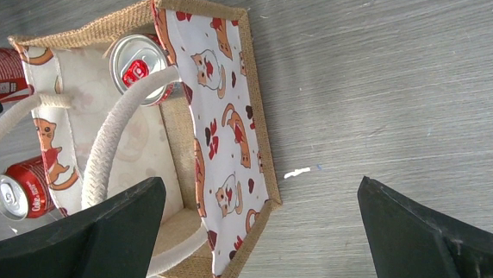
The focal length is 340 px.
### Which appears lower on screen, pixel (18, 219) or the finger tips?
pixel (18, 219)

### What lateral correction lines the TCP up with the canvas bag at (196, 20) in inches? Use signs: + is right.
-2.0

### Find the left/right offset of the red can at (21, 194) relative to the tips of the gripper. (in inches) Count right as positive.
-9.9

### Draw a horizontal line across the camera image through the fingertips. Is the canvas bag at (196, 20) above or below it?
above

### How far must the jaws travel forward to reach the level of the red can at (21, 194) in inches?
4.0

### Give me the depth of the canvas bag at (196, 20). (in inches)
10.2

